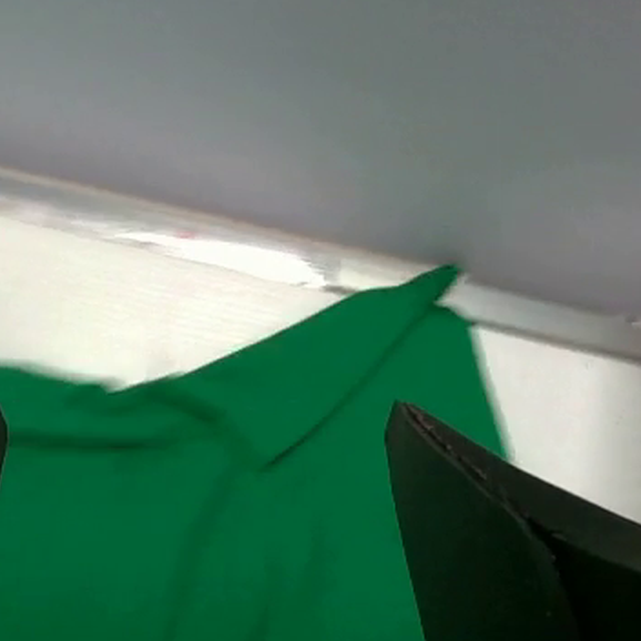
what sideways move puts the gripper in line with the green t-shirt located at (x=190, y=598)? Tell me briefly.
Answer:
For the green t-shirt: 0.4 in to the left.
What is the projected distance from the fingertips to the green t-shirt along the approach direction? Tell me briefly.
Answer:
1.5 in ahead.
